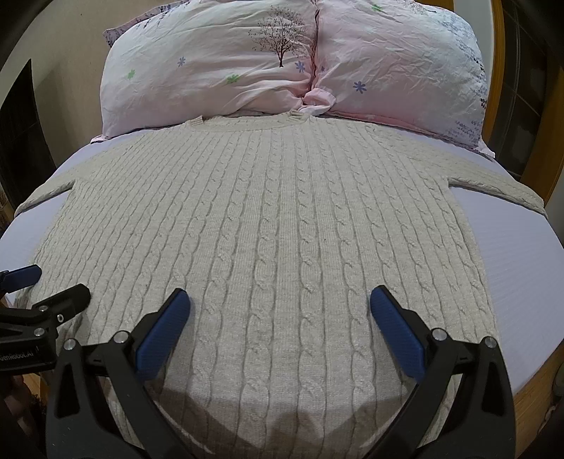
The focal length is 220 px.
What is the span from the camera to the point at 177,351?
0.290ft

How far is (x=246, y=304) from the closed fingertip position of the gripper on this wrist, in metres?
0.027

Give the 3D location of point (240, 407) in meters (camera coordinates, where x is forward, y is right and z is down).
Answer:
(0.071, -0.018, 0.079)

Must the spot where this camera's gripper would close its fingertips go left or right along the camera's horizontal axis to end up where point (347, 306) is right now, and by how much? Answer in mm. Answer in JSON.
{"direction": "right", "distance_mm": 35}

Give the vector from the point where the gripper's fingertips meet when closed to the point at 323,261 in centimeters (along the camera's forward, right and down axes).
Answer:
(0.0, 2.5, -1.8)

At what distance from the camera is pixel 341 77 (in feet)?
1.036

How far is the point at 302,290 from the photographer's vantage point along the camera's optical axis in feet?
0.379

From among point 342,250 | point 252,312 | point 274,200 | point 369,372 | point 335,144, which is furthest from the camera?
point 335,144

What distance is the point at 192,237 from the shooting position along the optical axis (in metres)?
0.144

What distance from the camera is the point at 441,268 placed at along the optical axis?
0.120 metres

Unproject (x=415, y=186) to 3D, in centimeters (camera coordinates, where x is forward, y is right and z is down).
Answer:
(19.1, 14.2, -4.7)

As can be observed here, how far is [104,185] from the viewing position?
8.23 inches

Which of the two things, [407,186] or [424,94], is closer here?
[407,186]

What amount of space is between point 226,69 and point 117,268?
37.4 cm

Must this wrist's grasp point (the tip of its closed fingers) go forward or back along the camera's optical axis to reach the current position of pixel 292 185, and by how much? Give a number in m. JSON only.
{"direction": "forward", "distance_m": 0.058}

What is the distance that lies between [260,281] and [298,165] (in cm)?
13.8

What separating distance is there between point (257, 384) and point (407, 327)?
0.070 metres

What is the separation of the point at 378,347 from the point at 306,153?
210mm

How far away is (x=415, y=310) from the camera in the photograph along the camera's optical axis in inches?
3.99

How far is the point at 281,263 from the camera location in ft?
0.421

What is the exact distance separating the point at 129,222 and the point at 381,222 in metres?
0.212

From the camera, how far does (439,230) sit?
146 mm

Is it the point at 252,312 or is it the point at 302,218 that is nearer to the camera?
the point at 252,312

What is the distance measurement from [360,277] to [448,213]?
0.413 ft

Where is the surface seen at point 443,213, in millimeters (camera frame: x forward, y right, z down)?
(158, 152, -16)

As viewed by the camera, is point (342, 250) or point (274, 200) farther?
point (274, 200)

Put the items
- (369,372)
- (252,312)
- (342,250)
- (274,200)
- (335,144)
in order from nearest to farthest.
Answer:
(369,372) < (252,312) < (342,250) < (274,200) < (335,144)
